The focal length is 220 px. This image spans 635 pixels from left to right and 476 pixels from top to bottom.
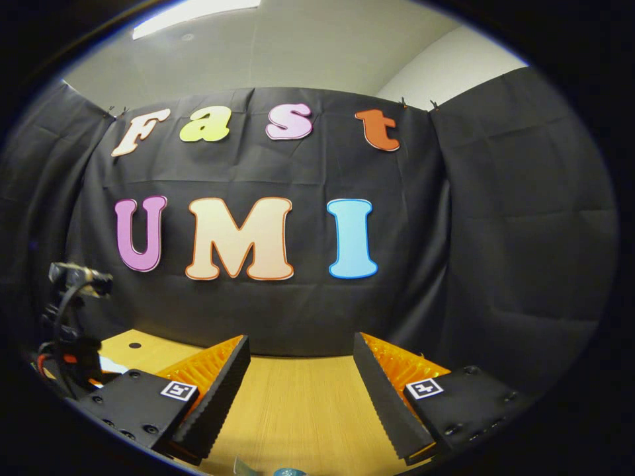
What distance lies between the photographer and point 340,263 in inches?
29.00

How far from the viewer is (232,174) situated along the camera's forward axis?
0.73m

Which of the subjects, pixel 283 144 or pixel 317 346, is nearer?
pixel 317 346

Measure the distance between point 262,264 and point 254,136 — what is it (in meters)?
0.60

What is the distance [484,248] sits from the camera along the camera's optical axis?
2.065ft

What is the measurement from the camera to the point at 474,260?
2.204ft

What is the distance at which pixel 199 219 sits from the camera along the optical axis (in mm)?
668

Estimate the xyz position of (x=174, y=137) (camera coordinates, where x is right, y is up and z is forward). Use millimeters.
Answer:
(-630, 525, 688)

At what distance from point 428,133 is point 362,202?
0.62m

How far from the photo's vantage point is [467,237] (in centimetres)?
71.9

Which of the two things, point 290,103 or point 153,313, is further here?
point 290,103

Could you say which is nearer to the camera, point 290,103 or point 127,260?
point 127,260

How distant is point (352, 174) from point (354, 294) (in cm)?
51.8

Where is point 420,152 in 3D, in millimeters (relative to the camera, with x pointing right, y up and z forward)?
(487, 455, 837)

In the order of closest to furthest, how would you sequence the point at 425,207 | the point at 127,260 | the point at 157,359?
1. the point at 157,359
2. the point at 127,260
3. the point at 425,207

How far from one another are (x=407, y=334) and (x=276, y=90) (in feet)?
4.75

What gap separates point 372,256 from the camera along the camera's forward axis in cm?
75.5

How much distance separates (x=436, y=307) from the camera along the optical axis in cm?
79.4

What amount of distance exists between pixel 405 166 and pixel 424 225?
29.5 cm

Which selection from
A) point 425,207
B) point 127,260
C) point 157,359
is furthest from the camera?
point 425,207

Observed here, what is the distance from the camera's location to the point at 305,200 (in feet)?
2.50

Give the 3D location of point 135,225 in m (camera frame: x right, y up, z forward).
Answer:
(-0.701, 0.064, 0.595)

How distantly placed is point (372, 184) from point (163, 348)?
42.78 inches
